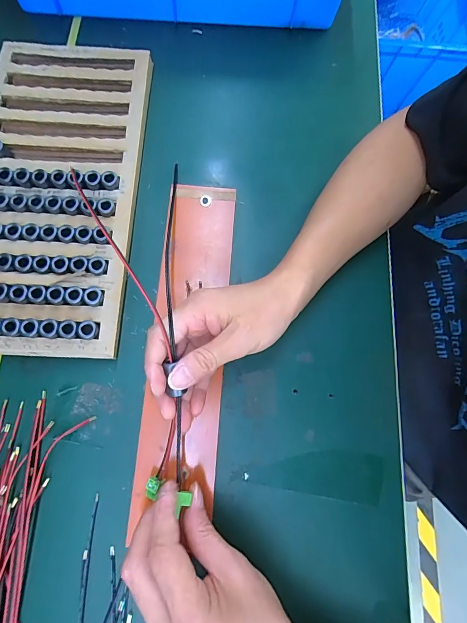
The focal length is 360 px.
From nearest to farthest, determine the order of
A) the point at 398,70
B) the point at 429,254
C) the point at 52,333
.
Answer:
the point at 52,333, the point at 429,254, the point at 398,70

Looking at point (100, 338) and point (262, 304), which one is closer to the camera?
point (262, 304)

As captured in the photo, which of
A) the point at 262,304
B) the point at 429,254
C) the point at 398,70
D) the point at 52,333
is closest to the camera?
the point at 262,304

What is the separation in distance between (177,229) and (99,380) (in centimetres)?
17.3

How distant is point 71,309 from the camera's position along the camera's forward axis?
336 mm

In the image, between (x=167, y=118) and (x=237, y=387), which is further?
(x=167, y=118)

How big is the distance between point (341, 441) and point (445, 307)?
16.6 centimetres

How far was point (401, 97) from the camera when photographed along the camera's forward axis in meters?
0.947

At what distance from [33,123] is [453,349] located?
1.623 ft

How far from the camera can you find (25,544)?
0.313 m

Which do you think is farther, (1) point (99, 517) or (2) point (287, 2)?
(2) point (287, 2)

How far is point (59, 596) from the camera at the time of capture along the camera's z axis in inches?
12.31

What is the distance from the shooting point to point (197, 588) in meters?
0.236

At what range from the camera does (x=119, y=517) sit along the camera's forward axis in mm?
329

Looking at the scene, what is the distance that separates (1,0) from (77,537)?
2.004 ft

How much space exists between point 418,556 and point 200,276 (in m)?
1.031

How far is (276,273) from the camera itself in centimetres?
31.2

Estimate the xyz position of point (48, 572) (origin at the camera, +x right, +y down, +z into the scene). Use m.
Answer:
(-0.158, 0.219, 0.313)

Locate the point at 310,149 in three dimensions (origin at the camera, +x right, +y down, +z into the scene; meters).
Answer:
(0.091, -0.193, 0.412)

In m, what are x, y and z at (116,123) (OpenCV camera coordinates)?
(-0.129, -0.208, 0.369)

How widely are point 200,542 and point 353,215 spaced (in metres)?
0.298

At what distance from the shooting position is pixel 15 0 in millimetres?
395

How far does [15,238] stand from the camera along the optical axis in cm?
33.5
